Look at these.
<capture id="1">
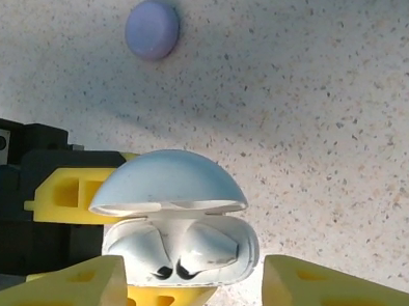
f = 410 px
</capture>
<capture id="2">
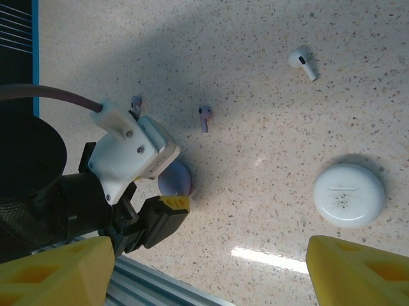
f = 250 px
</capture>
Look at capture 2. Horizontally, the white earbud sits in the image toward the right.
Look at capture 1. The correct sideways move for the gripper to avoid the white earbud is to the right.
